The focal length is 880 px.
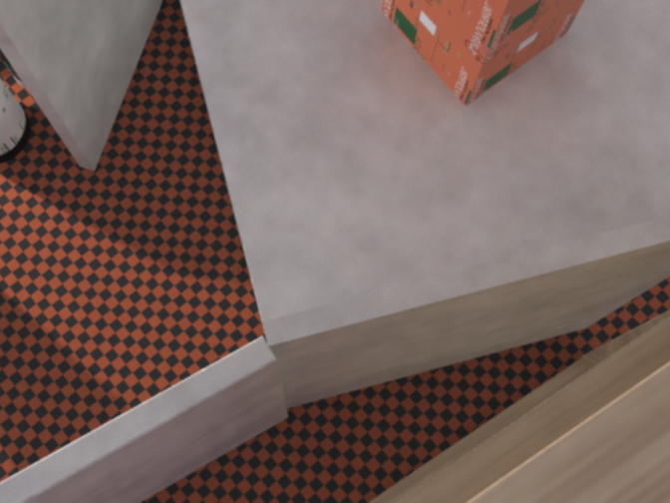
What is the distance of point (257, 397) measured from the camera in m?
0.517

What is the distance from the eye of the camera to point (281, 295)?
0.439m

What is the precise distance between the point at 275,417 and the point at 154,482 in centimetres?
10.3

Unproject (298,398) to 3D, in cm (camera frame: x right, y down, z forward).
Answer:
(-2.8, 11.4, 68.4)

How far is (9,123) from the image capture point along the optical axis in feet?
2.431

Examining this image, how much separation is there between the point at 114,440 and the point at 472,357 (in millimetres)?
388

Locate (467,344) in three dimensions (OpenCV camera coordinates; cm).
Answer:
(9.5, 6.7, 64.3)

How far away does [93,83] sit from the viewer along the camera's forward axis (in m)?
0.715

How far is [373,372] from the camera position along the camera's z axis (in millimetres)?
653

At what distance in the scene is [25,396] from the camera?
28.56 inches

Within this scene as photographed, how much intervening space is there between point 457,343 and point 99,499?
0.855ft

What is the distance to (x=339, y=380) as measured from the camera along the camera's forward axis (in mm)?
644

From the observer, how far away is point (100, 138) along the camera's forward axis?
76.8 centimetres

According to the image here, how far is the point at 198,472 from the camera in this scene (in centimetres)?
71.4

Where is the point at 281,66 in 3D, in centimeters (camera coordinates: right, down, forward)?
(-2.9, -9.9, 47.3)

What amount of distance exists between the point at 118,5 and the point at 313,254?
1.246 feet

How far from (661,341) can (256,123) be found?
26.5 cm

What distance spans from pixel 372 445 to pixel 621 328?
234mm
